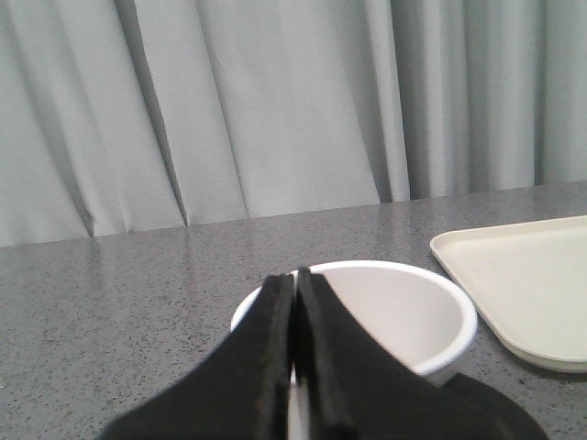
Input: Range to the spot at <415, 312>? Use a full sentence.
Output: The camera sees the spot at <415, 312> at a depth of 0.211 m.
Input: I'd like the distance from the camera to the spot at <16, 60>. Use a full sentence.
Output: In camera coordinates, the spot at <16, 60> has a depth of 0.596 m.
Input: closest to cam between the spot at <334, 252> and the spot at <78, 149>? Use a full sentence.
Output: Of the spot at <334, 252> and the spot at <78, 149>, the camera is closer to the spot at <334, 252>.
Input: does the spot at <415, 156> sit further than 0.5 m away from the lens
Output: yep
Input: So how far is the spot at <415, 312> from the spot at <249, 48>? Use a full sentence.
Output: The distance separating the spot at <415, 312> and the spot at <249, 48> is roughly 0.490 m.
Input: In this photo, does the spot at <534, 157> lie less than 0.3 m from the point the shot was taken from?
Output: nope
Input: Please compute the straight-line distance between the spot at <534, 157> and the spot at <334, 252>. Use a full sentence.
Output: The estimated distance from the spot at <334, 252> to the spot at <534, 157> is 0.356 m.
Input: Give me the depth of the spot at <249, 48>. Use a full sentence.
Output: Along the camera's viewing axis, the spot at <249, 48> is 0.611 m out.
